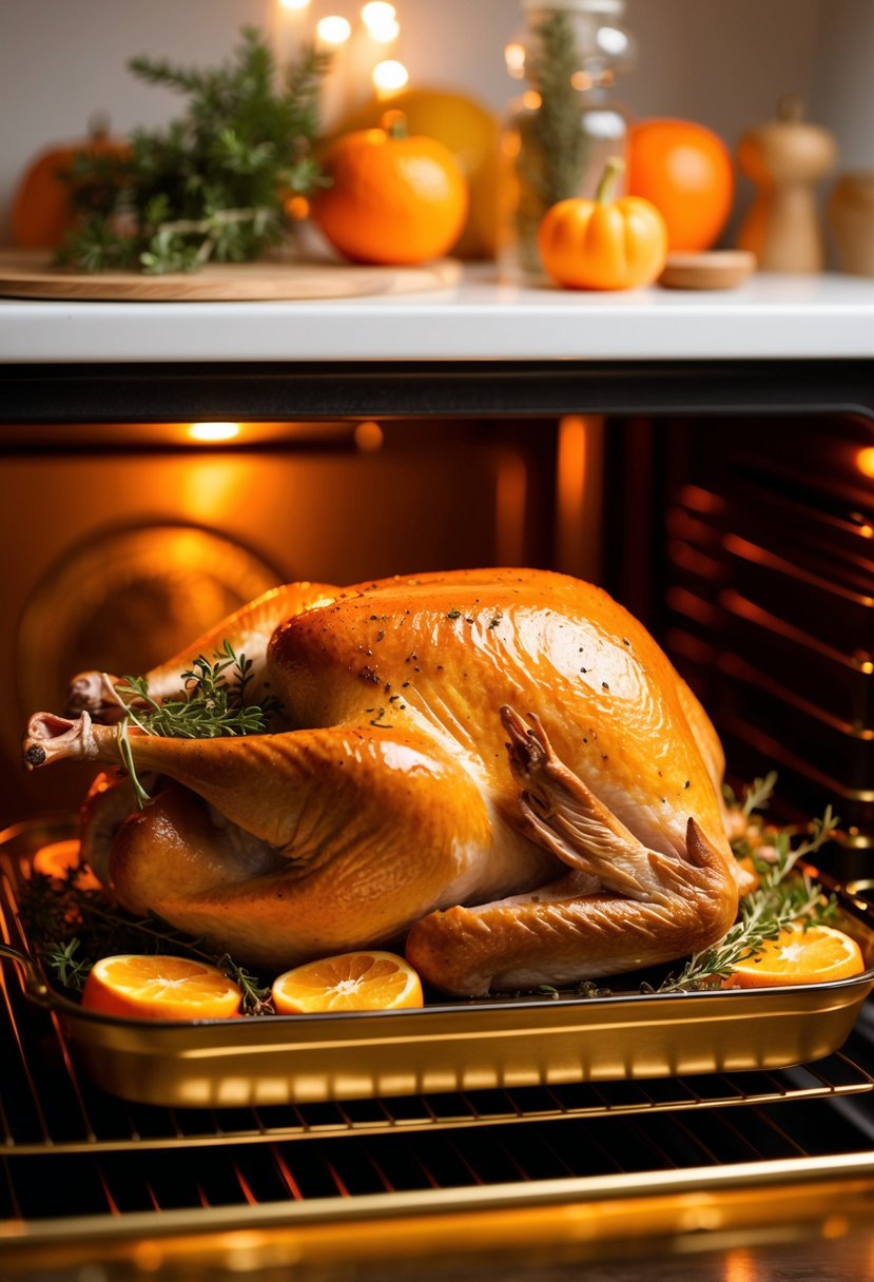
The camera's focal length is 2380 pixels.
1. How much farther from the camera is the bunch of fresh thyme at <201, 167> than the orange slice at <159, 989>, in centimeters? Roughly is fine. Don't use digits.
Twenty-six centimetres.
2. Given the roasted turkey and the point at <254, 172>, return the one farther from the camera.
The point at <254, 172>.
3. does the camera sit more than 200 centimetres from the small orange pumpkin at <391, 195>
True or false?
False.
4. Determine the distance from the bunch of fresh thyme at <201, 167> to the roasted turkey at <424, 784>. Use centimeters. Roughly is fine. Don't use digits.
Forty-nine centimetres.
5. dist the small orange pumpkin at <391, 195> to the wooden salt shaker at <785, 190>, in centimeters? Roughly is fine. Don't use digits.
Thirty-three centimetres.
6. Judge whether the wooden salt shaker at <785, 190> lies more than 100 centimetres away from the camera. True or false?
True.
